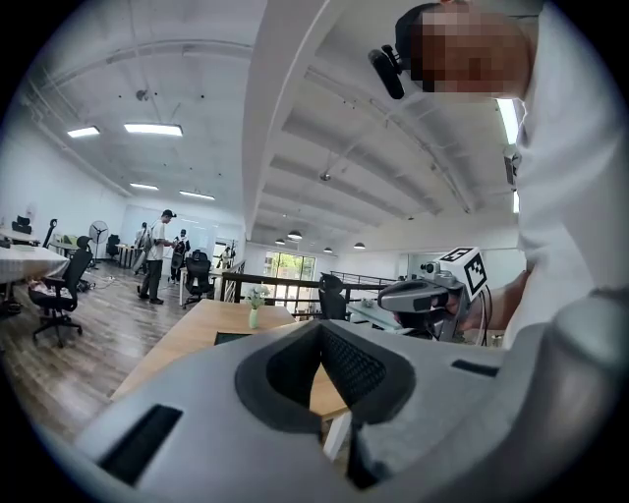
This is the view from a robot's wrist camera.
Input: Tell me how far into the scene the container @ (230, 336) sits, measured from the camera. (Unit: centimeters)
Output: 57.5 centimeters.
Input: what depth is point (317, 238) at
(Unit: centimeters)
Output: 756.9 centimeters.
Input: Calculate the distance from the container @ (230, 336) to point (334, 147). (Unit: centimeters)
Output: 335.6 centimeters.
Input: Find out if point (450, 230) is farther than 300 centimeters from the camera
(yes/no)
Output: Yes.
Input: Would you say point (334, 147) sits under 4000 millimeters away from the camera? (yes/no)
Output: Yes.
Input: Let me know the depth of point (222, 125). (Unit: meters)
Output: 2.226 meters.
